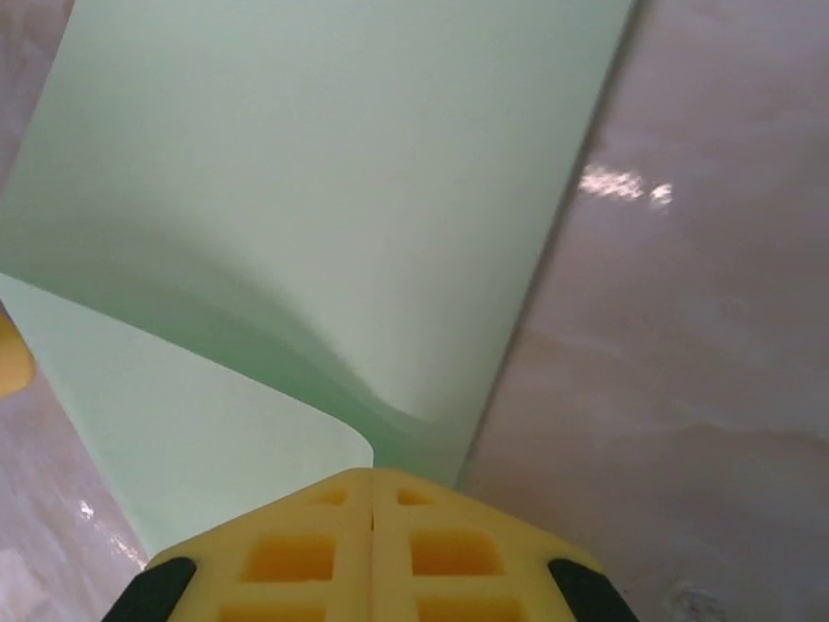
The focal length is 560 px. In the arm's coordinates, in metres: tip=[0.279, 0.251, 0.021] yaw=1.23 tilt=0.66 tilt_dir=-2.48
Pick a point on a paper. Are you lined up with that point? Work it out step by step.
Paper: pixel (343, 122)
Spot straight below the gripper: (413, 468)
Gap right in the picture ≈ -0.013 m
Gap up in the picture ≈ 0.063 m
Picture right, in the arm's axes = (cos(yaw), sin(yaw)) = (cos(1.23), sin(1.23)) = (0.334, 0.942)
Picture up, in the arm's axes = (-sin(yaw), cos(yaw)) = (-0.942, 0.334)
Move = gap right × picture right + gap up × picture up = -0.013 × (0.334, 0.942) + 0.063 × (-0.942, 0.334) = (-0.064, 0.009) m
Goal = tip + move = (0.279, 0.251) + (-0.064, 0.009) = (0.215, 0.260) m
Distance to move = √((-0.064)² + 0.009²) = 0.065 m
Lined up (within 0.02 m)? 0.065 ≥ 0.02, so no
